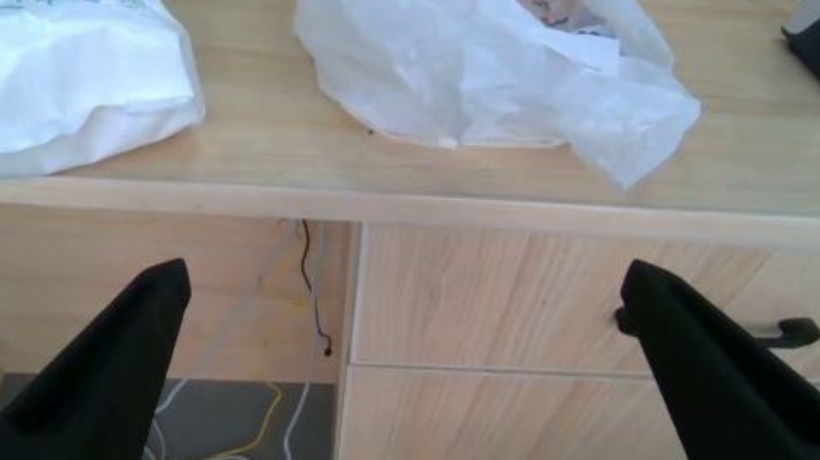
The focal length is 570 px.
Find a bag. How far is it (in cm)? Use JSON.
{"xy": [459, 67], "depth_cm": 23.4}
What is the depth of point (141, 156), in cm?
28.5
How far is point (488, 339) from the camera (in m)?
0.373
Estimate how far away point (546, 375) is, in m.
0.399
